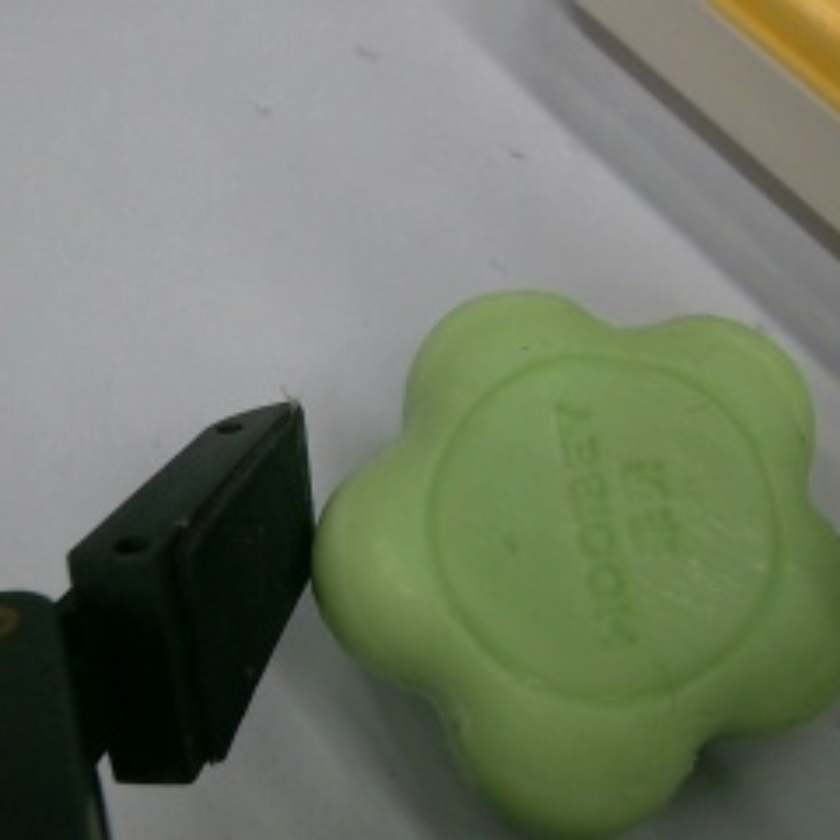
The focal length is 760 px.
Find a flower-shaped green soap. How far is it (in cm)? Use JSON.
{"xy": [589, 572], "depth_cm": 8.0}
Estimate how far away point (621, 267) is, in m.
0.132
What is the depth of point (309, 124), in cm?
13.9
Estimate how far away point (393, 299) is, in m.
0.129
